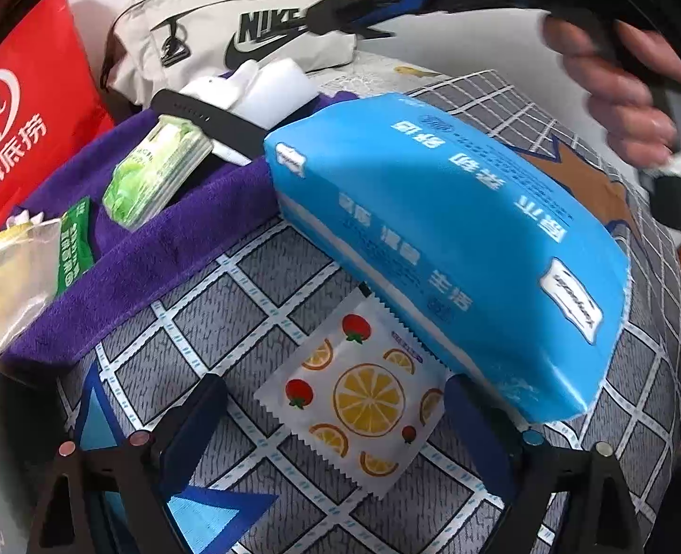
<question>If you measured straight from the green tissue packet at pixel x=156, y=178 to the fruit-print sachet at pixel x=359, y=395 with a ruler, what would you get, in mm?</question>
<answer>159 mm</answer>
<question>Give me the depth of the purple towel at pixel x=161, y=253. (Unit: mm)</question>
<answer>117 mm</answer>
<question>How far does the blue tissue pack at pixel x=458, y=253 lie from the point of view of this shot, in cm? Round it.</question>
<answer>8 cm</answer>
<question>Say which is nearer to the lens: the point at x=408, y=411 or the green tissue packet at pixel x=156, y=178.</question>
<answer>the point at x=408, y=411</answer>
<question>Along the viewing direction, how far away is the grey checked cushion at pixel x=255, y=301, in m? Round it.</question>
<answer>0.13 m</answer>
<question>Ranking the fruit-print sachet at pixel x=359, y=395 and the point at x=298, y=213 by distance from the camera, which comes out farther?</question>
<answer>the point at x=298, y=213</answer>
